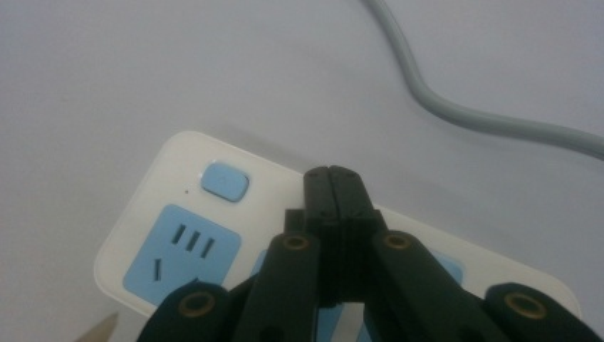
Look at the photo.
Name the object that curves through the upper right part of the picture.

A grey cord

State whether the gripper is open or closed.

The gripper is closed.

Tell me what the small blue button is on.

The small blue button is on the white power strip.

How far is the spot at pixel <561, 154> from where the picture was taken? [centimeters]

15.1 centimeters

